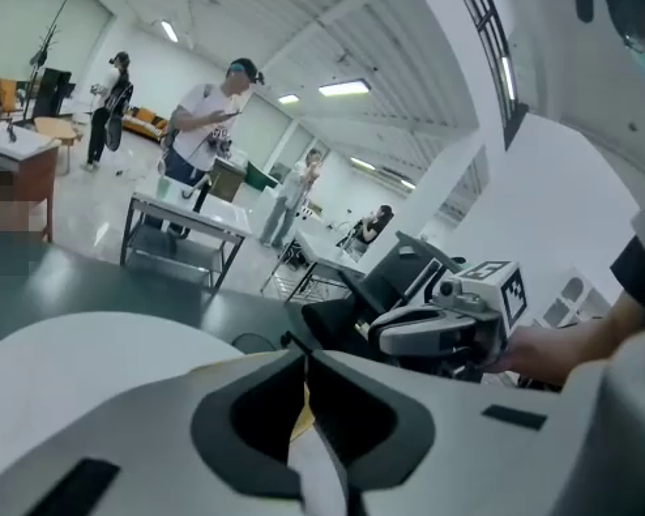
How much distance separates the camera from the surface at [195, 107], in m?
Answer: I'd say 0.937 m.
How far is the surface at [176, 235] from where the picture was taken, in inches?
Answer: It's roughly 44.1 in from the lens.
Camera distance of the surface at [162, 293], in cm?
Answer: Close to 91.5 cm.
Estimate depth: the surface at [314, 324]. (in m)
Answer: Estimated at 0.892 m.
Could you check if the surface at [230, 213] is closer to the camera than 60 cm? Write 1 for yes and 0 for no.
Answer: 0
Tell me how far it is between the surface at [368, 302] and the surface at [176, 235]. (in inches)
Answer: Roughly 49.3 in.
